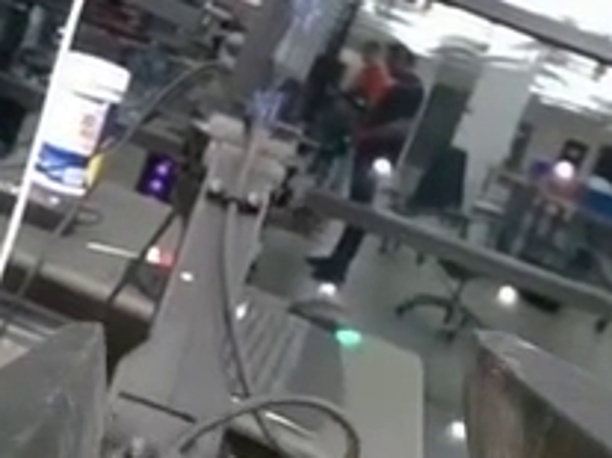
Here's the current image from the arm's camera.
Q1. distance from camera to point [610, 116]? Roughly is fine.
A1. 3.8 m

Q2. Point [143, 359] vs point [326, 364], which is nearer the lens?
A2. Point [143, 359]

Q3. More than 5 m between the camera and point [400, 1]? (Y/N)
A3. N

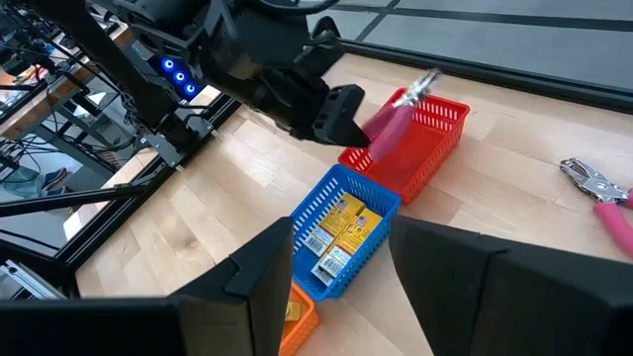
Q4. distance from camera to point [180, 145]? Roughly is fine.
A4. 0.7 m

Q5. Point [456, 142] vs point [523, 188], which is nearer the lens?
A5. Point [523, 188]

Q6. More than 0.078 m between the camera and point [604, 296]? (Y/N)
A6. N

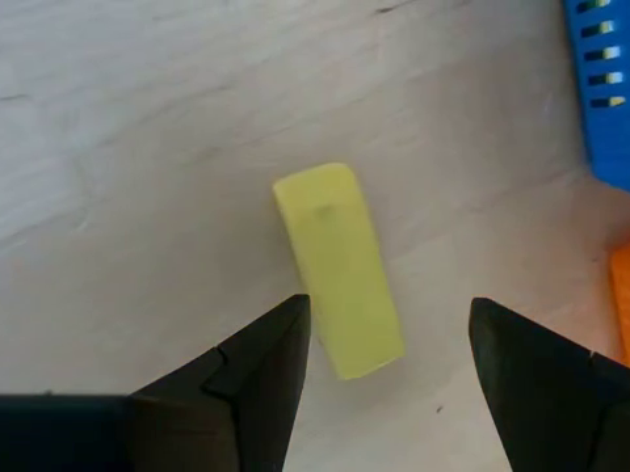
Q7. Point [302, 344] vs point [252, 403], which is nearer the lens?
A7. Point [252, 403]

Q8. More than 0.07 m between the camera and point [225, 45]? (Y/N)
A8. Y

